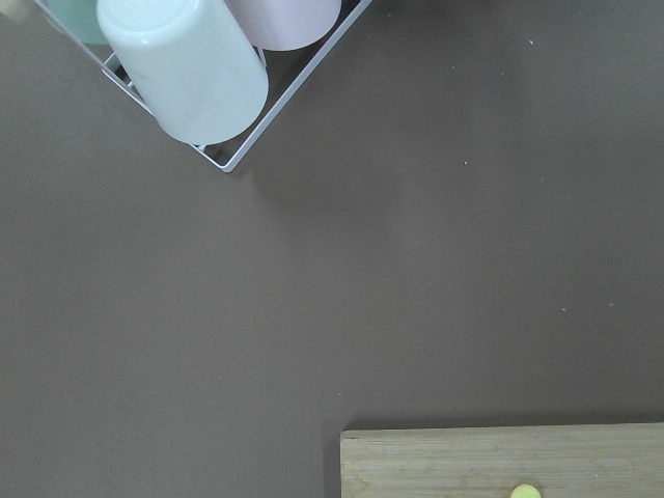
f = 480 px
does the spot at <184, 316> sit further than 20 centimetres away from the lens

yes

